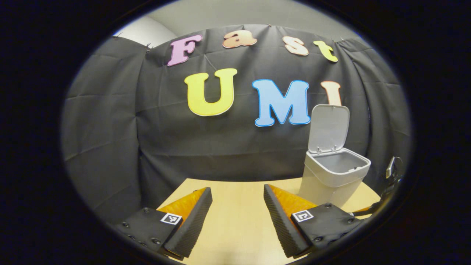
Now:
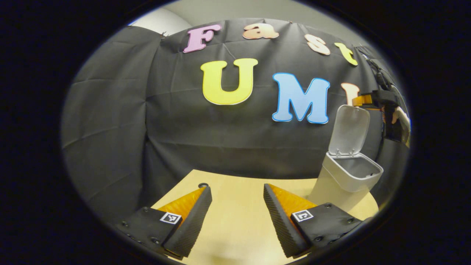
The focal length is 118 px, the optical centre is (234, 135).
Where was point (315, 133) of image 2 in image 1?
[299, 133]
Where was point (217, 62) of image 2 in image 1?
[199, 75]
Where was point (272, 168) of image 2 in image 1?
[261, 171]
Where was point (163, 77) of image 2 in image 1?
[150, 92]
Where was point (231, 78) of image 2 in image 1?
[213, 89]
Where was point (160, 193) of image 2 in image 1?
[158, 201]
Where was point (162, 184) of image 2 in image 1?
[158, 194]
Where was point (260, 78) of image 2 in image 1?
[240, 86]
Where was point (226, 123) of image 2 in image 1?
[212, 132]
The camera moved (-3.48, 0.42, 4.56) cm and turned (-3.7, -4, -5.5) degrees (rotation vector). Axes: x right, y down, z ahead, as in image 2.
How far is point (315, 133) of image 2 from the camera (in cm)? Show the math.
In image 1: (299, 133)
Lens distortion: too large to triangulate
Estimated depth ≈ 64.6 cm
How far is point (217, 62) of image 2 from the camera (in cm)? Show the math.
In image 1: (199, 75)
Lens distortion: too large to triangulate
Estimated depth ≈ 64.0 cm
